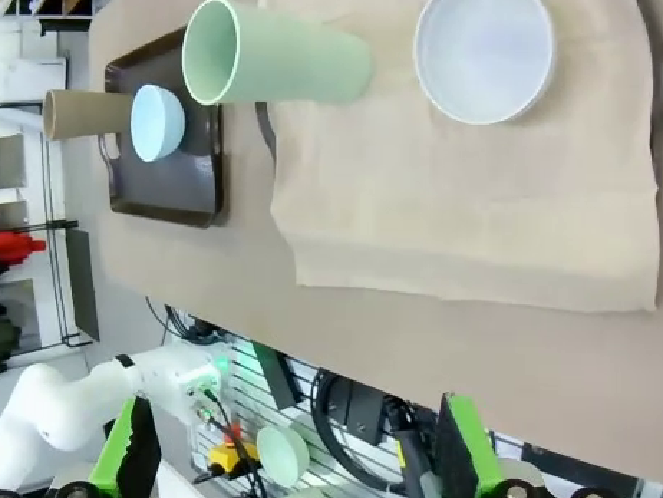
### Tell me the distance from the viewpoint to the spot at 405,116.
46 centimeters.

### Give the 3D distance separating the spot at 6,106 and the spot at 10,59.
37 centimeters.

### depth from camera for the spot at 6,106
333 centimeters.

### So how far away from us is the spot at 30,306 in this picture?
386 centimeters.

